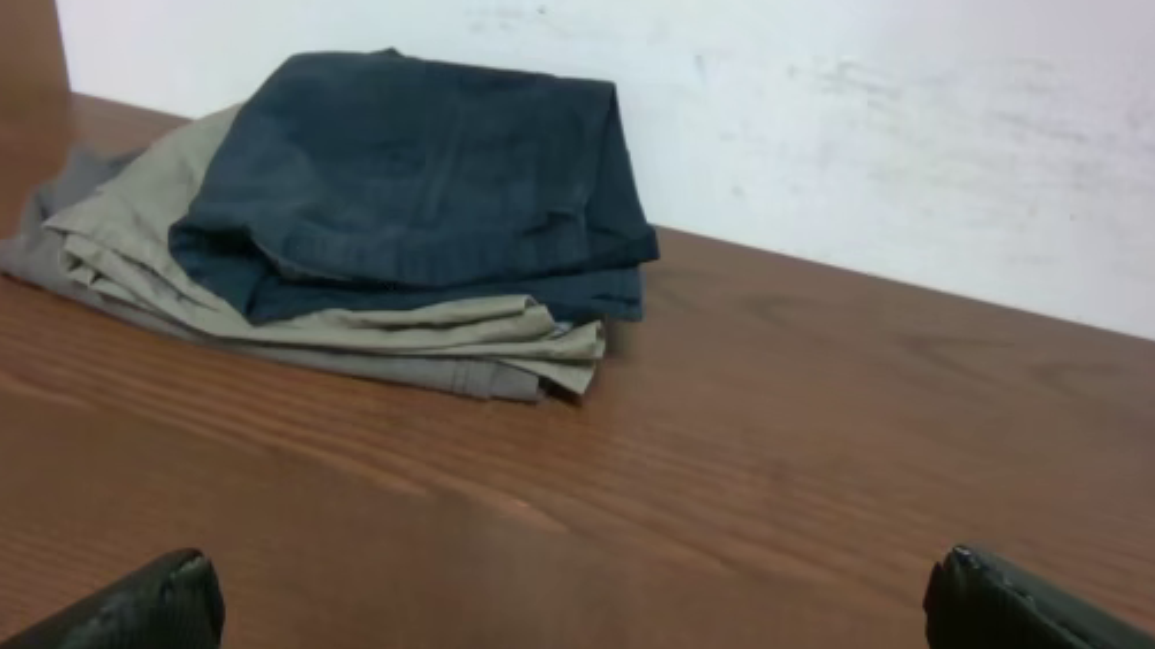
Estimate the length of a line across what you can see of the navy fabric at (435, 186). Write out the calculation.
True size ≈ 24.4 cm
Opposite edges: (200, 188), (633, 185)
Size in the image = sqrt((633 - 200)^2 + (188 - 185)^2) = 433 px
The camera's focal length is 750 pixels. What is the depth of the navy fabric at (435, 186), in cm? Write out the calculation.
Distance = focal length * true size / size in the image = 750 * 24.4 / 433 = 42.3 cm
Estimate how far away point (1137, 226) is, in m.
0.544
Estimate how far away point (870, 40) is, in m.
0.515
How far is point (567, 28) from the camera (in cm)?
54.7
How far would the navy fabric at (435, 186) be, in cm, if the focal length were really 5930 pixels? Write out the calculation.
Distance = focal length * true size / size in the image = 5930 * 24.4 / 433 = 334.2 cm
